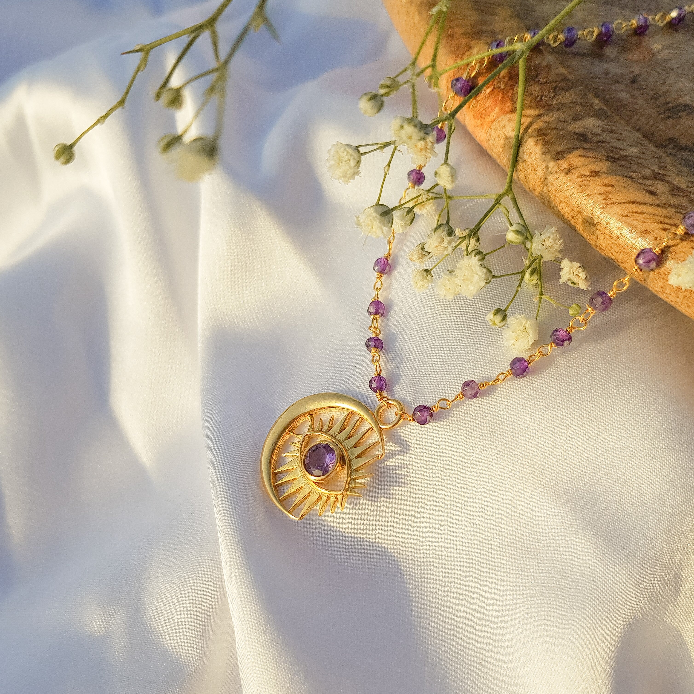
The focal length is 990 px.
[INFO] width across the gold pendant: 1.8 cm
[INFO] Euclidean the white dried flower @ <470, 276>–the gold pendant @ <321, 452>: 3.8 cm
